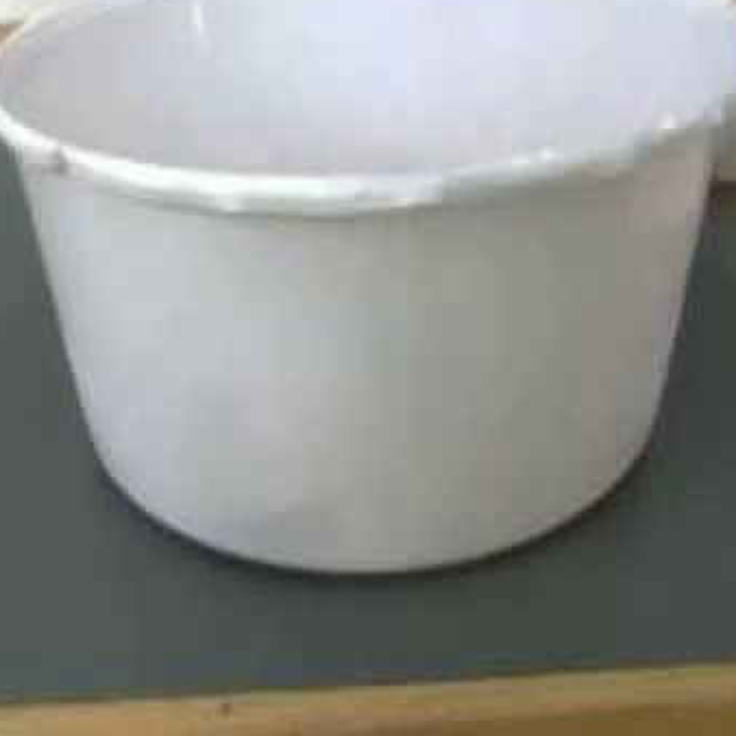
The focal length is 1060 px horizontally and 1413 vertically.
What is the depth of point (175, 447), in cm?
28.1
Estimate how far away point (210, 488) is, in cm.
28.4
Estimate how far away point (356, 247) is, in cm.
24.1
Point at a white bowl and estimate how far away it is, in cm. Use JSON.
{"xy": [364, 201], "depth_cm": 23.1}
